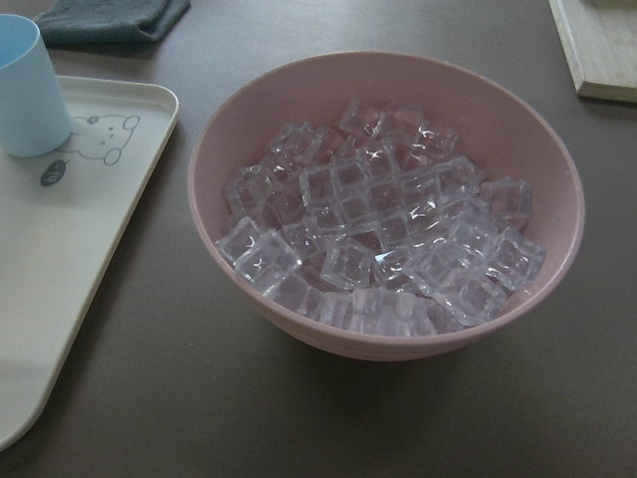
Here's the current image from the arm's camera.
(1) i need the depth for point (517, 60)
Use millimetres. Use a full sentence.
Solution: Point (517, 60) sits 458 millimetres from the camera.
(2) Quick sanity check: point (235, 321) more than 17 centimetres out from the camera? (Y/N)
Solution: Y
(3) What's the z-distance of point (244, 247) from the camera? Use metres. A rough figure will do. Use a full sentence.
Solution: From the viewpoint of this photo, point (244, 247) is 0.24 metres away.
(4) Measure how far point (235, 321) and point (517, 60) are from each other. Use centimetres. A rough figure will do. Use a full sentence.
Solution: The Euclidean distance from point (235, 321) to point (517, 60) measures 38 centimetres.
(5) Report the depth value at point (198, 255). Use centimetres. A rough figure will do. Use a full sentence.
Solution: The depth of point (198, 255) is 32 centimetres.
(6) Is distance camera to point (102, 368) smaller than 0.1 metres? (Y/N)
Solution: N
